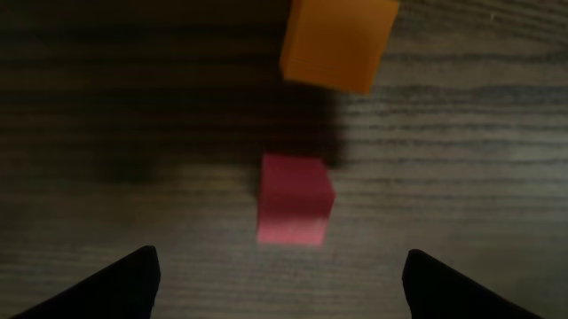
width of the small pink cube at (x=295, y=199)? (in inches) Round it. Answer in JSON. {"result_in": 1}
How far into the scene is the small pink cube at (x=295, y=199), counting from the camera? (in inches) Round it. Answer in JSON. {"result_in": 4}
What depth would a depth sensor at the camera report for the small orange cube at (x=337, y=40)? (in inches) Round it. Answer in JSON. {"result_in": 3}
